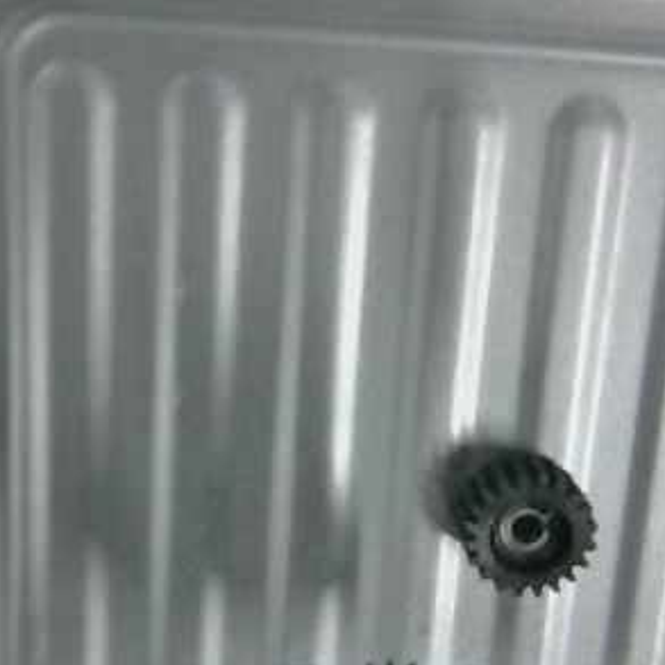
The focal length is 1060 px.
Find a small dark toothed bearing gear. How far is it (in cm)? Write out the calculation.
Location: (523, 518)
Endpoints: (481, 466), (566, 580)
Size in the image = √((566 − 481)² + (580 − 466)²) = 142 px
Real size ≈ 2.7 cm
Depth = focal length × real size / size in the image = 1060 × 2.7 / 142 = 20.2 cm
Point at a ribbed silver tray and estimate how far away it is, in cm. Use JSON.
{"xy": [271, 189], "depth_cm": 20.1}
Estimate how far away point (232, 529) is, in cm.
21.6
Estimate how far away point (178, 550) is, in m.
0.216
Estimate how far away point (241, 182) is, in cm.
20.0
